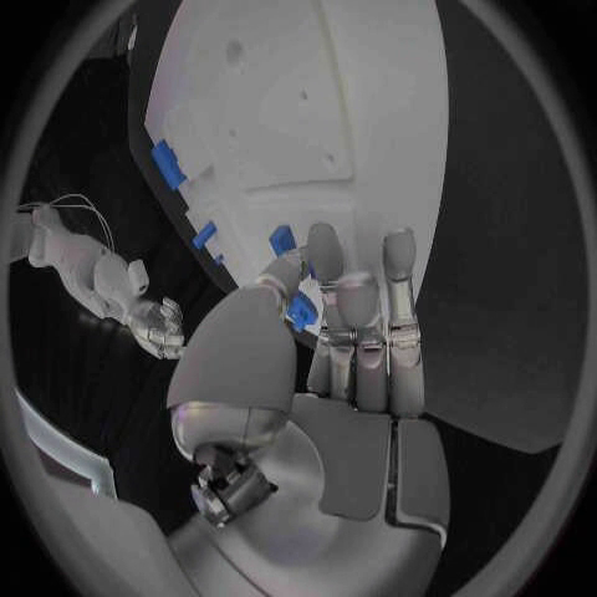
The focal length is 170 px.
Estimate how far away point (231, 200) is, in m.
0.174
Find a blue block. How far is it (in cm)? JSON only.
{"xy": [282, 239], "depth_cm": 13.9}
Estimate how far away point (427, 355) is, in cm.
17.0
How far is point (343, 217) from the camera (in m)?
0.113
